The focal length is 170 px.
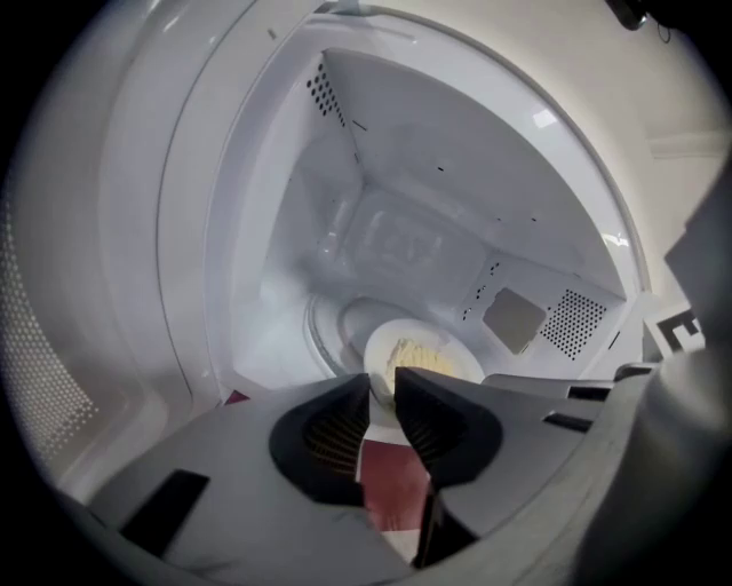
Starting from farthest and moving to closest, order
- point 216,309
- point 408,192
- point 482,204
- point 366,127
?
point 408,192, point 482,204, point 366,127, point 216,309

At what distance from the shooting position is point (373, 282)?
13.13 inches

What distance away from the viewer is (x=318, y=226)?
217 mm

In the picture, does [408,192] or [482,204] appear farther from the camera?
[408,192]

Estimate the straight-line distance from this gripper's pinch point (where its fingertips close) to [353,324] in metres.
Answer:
0.09

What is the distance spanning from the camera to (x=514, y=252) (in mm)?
234

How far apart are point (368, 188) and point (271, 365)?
282 millimetres

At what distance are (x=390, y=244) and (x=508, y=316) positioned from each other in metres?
0.23

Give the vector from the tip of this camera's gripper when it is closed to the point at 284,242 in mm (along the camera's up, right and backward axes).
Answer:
(96, -92, -36)

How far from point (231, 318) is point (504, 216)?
0.28 m

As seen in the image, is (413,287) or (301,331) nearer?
(301,331)

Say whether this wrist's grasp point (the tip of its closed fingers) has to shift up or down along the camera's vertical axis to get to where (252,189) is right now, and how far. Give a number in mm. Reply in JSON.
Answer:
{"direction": "up", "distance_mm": 92}

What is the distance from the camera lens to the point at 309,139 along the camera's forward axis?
0.225ft

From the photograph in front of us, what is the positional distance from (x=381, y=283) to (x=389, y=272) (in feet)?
0.08

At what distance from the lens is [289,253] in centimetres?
16.8

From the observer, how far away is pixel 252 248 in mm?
71

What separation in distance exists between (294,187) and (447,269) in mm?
294

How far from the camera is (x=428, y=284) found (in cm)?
33.6

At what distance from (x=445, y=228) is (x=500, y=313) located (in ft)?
0.57

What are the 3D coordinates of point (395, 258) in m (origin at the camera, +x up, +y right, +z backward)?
(0.056, 0.039, -0.320)

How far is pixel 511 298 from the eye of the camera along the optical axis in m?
0.23

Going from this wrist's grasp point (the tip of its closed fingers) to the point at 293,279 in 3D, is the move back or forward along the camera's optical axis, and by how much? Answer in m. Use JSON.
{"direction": "forward", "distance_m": 0.078}

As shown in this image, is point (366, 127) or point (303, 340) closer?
point (366, 127)

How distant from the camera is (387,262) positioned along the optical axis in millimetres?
323

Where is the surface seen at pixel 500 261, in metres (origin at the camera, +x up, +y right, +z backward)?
(0.049, 0.233, -0.277)

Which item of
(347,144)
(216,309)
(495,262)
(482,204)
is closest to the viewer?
(216,309)

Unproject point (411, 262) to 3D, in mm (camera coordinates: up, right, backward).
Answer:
(48, 69, -322)
